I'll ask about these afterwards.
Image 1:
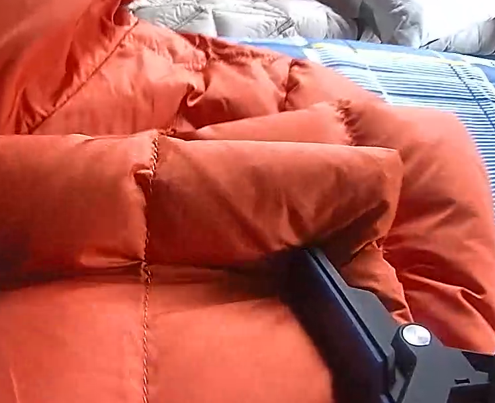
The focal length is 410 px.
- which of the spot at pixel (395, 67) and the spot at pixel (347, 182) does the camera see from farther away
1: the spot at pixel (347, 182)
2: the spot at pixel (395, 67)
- 2
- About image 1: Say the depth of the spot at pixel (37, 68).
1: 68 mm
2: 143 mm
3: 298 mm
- 2
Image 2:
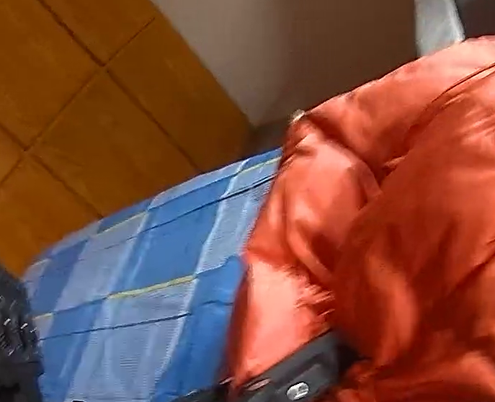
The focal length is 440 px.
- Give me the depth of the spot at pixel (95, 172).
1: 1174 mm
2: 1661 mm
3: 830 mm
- 1
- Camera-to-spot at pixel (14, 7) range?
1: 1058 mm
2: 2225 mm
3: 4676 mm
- 1
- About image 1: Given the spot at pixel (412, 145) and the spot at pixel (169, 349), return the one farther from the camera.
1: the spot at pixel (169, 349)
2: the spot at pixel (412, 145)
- 2
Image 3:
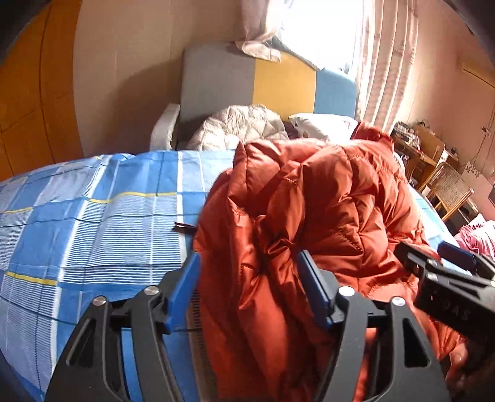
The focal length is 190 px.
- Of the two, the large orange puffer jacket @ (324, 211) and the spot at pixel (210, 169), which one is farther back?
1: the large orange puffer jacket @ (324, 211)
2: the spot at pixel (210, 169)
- 2
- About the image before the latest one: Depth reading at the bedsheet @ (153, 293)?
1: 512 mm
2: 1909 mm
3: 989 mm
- 1
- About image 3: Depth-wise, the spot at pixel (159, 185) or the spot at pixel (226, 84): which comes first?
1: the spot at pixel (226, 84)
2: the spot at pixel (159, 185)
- 2
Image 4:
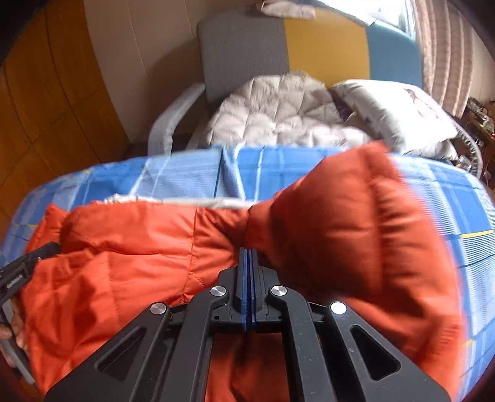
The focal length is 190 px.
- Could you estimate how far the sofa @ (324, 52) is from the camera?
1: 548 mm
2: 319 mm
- 1
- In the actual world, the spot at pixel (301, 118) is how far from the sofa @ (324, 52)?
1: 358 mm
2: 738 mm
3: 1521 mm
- 1
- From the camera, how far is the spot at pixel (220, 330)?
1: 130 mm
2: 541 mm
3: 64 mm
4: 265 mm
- 3
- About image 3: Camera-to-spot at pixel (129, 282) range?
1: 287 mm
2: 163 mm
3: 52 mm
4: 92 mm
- 2
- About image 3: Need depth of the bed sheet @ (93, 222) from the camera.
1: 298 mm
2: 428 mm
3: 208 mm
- 3
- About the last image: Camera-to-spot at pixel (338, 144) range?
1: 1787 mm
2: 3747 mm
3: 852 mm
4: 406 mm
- 4
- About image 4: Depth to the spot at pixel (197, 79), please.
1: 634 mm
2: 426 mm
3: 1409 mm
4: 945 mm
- 4
